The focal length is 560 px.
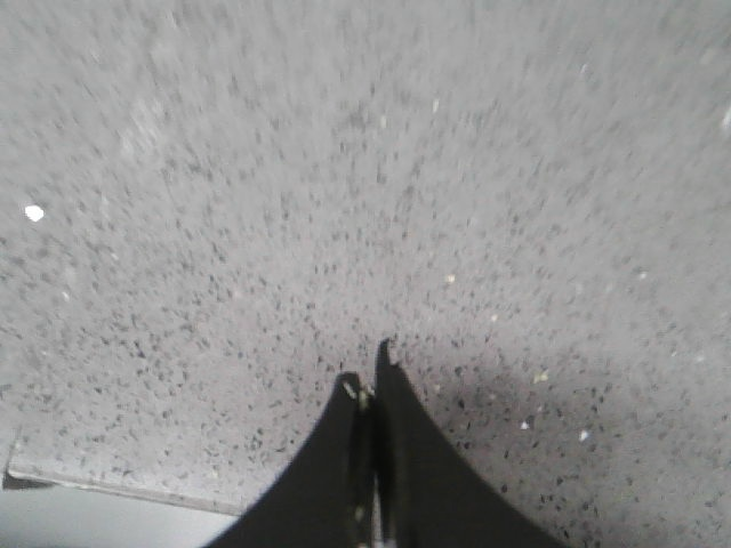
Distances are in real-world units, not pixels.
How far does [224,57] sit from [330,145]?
56mm

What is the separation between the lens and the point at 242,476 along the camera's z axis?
0.175 meters

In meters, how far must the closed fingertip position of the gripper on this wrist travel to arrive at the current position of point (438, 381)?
0.077

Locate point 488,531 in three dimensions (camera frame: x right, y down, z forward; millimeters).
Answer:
(14, 30, 63)

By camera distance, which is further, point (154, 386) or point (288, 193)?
point (288, 193)

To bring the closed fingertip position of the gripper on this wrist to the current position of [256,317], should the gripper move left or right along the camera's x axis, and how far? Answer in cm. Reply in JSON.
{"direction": "left", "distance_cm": 3.9}

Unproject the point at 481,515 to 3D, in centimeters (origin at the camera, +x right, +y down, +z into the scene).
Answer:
(1.4, 3.0, 6.6)

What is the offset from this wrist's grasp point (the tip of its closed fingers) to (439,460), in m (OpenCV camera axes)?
(0.008, -0.004, -0.037)

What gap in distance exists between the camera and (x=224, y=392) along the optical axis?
18.3 cm

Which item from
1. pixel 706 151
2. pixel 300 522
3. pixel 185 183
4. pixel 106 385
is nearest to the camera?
pixel 300 522

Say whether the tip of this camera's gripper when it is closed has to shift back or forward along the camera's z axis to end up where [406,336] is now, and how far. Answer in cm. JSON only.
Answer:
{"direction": "forward", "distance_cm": 7.8}

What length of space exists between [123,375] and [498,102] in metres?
0.173

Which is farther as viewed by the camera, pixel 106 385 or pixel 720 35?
pixel 720 35

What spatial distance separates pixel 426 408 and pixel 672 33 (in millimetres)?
196

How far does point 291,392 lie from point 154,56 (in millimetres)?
140

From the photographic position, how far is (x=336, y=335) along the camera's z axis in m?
0.192

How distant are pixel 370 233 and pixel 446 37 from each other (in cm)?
9.5

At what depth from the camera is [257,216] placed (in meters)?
0.204

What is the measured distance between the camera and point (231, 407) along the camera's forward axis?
0.182 metres

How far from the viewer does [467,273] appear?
20.3cm

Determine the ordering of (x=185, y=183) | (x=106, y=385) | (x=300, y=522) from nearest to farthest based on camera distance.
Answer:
(x=300, y=522), (x=106, y=385), (x=185, y=183)

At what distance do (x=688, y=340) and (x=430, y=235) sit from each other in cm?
9.8

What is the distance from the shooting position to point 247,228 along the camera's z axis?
202 mm

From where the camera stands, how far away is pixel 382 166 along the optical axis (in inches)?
8.46

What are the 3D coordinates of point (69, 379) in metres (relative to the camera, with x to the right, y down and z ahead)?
(-0.093, 0.038, 0.181)

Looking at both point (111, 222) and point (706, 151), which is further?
point (706, 151)

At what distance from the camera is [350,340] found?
192 mm
